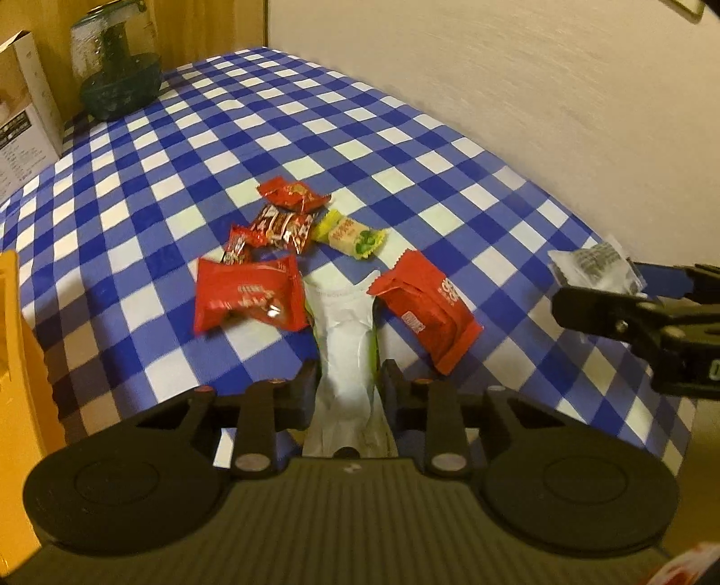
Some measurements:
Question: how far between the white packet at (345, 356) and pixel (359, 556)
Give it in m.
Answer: 0.112 m

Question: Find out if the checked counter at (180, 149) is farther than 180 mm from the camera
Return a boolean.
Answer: true

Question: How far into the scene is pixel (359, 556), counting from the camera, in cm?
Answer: 3.8 cm

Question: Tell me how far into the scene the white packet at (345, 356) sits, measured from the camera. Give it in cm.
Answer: 14.9 cm

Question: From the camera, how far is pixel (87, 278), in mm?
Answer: 194 mm

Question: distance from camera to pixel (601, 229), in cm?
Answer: 26.0 cm

